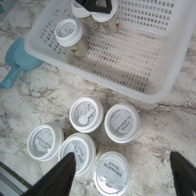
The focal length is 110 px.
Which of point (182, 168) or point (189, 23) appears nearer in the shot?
point (182, 168)

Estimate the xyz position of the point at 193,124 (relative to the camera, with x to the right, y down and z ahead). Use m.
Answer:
(0.227, 0.059, 0.221)

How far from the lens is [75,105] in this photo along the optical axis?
0.805 feet

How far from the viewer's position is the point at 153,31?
30.5 cm

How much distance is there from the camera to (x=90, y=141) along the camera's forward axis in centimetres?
22.2

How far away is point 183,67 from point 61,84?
35.9 cm

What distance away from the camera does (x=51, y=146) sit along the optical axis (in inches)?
9.35

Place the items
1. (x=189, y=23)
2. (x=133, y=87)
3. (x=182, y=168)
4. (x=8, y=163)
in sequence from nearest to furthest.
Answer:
(x=182, y=168)
(x=189, y=23)
(x=133, y=87)
(x=8, y=163)

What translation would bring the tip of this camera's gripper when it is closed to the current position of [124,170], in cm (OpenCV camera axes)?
(3.0, 7.4, 10.4)

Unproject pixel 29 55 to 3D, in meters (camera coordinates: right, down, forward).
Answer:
(-0.228, -0.136, 0.435)

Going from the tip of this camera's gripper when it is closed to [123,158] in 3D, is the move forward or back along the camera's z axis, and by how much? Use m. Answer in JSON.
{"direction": "forward", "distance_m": 0.112}

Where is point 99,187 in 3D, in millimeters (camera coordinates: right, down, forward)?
(5, 150, 201)

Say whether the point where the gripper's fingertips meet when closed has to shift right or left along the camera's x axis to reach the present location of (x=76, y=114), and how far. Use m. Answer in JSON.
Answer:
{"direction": "left", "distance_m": 0.062}

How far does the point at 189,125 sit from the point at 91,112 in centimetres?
23.0

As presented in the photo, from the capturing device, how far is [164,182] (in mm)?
216

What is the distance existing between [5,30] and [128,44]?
0.495 metres

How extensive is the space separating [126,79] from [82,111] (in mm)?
148

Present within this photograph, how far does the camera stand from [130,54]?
0.316 metres

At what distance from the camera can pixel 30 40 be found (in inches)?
11.50

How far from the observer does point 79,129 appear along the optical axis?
22.6cm

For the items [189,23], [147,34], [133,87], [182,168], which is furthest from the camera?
[147,34]

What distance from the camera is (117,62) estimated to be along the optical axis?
32.3 centimetres

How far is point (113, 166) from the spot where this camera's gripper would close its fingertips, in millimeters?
133

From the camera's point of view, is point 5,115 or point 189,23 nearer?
point 189,23

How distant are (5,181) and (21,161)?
0.056 metres

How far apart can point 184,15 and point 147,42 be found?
11.2 cm

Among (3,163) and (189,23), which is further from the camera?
(3,163)
